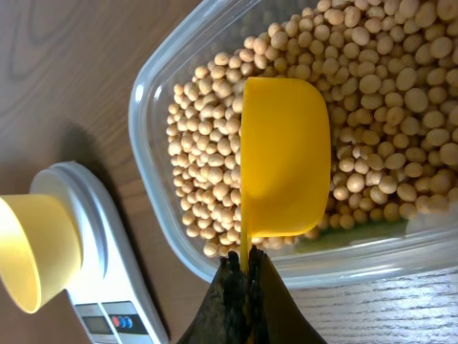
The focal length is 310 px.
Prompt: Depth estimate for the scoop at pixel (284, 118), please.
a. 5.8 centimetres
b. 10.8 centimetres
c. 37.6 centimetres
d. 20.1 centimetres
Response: b

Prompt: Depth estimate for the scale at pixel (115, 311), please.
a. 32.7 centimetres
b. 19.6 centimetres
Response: a

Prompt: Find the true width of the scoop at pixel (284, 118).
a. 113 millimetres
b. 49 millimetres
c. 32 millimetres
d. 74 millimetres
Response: c

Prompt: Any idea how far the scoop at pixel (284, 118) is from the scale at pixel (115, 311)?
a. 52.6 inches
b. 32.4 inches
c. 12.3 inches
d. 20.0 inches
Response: c

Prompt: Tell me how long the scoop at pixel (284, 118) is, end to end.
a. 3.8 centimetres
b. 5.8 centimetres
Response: b

